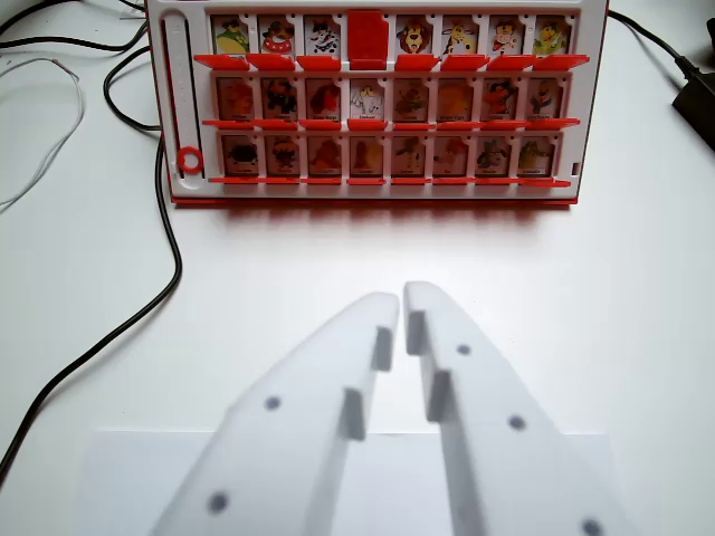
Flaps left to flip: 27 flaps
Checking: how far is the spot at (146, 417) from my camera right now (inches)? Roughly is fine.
about 9 in

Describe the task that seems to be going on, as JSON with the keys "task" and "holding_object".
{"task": "possibly getting ready to interact with the board of flip-up picture cards", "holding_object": false}

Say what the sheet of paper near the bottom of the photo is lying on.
The sheet of paper is lying on a white table surface.

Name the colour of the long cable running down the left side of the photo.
The long cable on the left is black.

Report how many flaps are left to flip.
27 flaps

